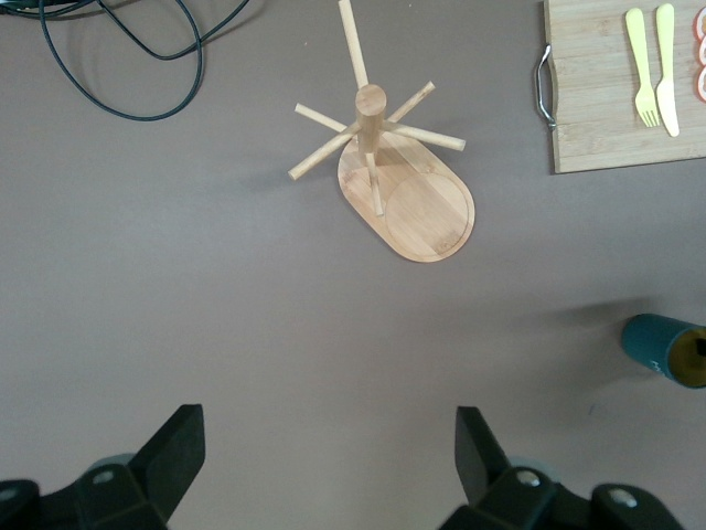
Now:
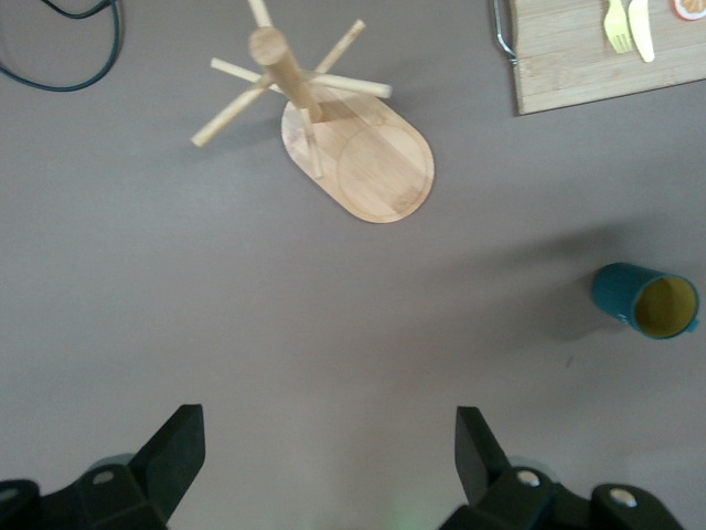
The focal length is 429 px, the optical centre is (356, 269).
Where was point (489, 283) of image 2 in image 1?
[518, 326]
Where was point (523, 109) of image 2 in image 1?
[559, 169]
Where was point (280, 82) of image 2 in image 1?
[368, 130]
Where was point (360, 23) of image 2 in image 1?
[430, 85]
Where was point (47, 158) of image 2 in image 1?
[118, 178]
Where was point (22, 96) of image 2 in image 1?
[105, 123]
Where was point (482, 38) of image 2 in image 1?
[525, 103]
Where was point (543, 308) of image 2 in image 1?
[568, 354]
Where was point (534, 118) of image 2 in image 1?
[568, 178]
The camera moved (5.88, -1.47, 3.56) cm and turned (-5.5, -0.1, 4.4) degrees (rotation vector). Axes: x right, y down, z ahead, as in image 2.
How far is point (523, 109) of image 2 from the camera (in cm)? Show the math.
Match in image 1: (559, 169)
Lens distortion: small
Without the rotation = (559, 169) rotated by (5.5, 0.1, -4.4) degrees = (556, 108)
Disparity in x = 556 - 523 = 33 px
Pixels from centre = 556 - 356 = 200 px
Depth = (focal length · move right - pixels from centre · move ahead) / disparity = (429 · 5.88 - 200 · 3.56) / 33 = (2522.52 - 712) / 33 = 1810.52 / 33 = 54.9 cm
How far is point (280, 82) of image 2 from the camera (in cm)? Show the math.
Match in image 1: (368, 130)
Lens distortion: small
Without the rotation = (368, 130) rotated by (5.5, 0.1, -4.4) degrees = (356, 82)
Disparity in x = 356 - 280 = 76 px
Pixels from centre = 356 - 356 = 0 px
Depth = (focal length · move right - pixels from centre · move ahead) / disparity = (429 · 5.88 - 0 · 3.56) / 76 = (2522.52 - 0) / 76 = 2522.52 / 76 = 33.2 cm
